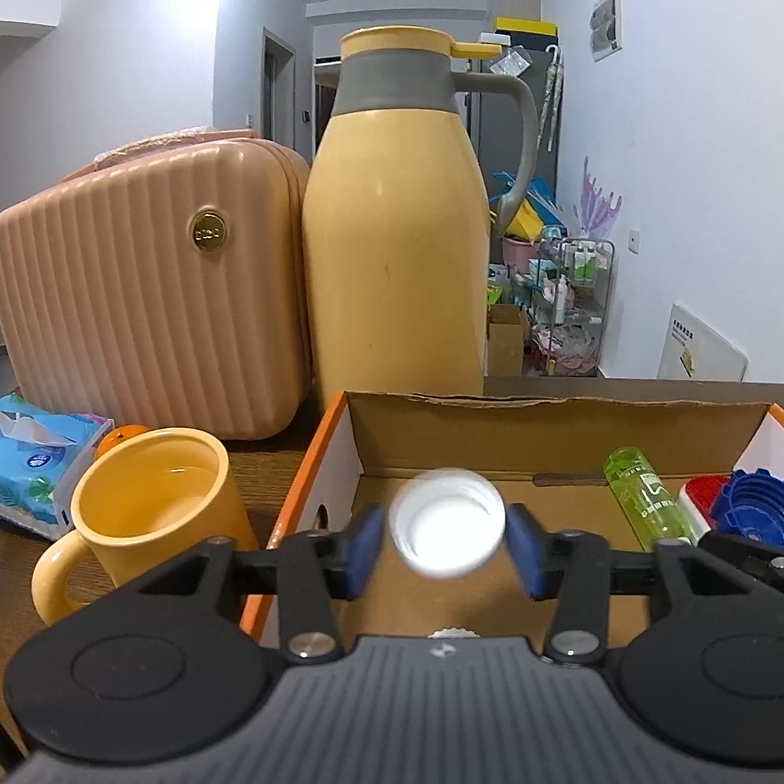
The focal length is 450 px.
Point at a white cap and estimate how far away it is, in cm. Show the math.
Position in the image: (445, 515)
Edge pixels: (398, 550), (498, 492)
Size in the image = √((498 - 398)² + (550 - 492)²) = 116 px
True size ≈ 3.9 cm
Distance from the camera = focal length · true size / size in the image = 450 · 3.9 / 116 = 15.1 cm
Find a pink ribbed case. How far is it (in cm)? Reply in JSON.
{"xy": [123, 322], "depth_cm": 26.8}
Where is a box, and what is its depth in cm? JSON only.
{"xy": [542, 453], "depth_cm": 30.6}
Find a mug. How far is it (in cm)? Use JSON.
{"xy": [160, 494], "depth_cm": 23.0}
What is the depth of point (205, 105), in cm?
177.9
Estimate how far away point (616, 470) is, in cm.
29.0
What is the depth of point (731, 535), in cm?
13.8
